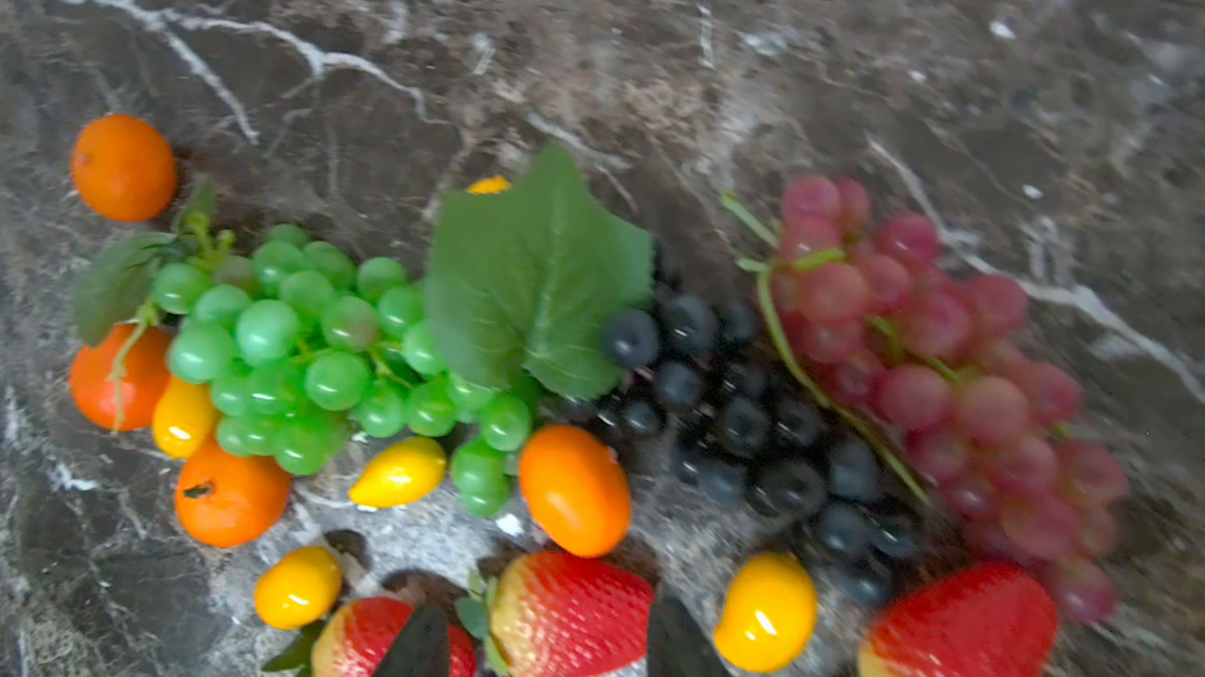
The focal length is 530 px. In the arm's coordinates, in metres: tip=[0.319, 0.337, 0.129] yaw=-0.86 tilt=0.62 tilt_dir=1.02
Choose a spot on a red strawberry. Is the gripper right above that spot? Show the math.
Red strawberry: at (956, 649)
Spot straight below the gripper: (596, 527)
Gap right in the picture ≈ 0.103 m
Gap up in the picture ≈ -0.031 m
Picture right, in the arm's axes = (cos(yaw), sin(yaw)) = (cos(-0.86), sin(-0.86)) = (0.652, -0.758)
Picture up, in the arm's axes = (-sin(yaw), cos(yaw)) = (0.758, 0.652)
Move = gap right × picture right + gap up × picture up = 0.103 × (0.652, -0.758) + (-0.031) × (0.758, 0.652) = (0.044, -0.098) m
Goal = tip + move = (0.319, 0.337) + (0.044, -0.098) = (0.363, 0.239) m
Distance to move = √(0.044² + (-0.098)²) = 0.107 m
Lined up (within 0.02 m)? 0.107 ≥ 0.02, so no
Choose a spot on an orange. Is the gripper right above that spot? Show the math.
Orange: at (120, 160)
Spot straight below the gripper: (596, 527)
Gap right in the picture ≈ -0.208 m
Gap up in the picture ≈ 0.137 m
Picture right, in the arm's axes = (cos(yaw), sin(yaw)) = (cos(-0.86), sin(-0.86)) = (0.652, -0.758)
Picture up, in the arm's axes = (-sin(yaw), cos(yaw)) = (0.758, 0.652)
Move = gap right × picture right + gap up × picture up = -0.208 × (0.652, -0.758) + 0.137 × (0.758, 0.652) = (-0.032, 0.247) m
Goal = tip + move = (0.319, 0.337) + (-0.032, 0.247) = (0.287, 0.584) m
Distance to move = √((-0.032)² + 0.247²) = 0.249 m
Lined up (within 0.02 m)? 0.249 ≥ 0.02, so no
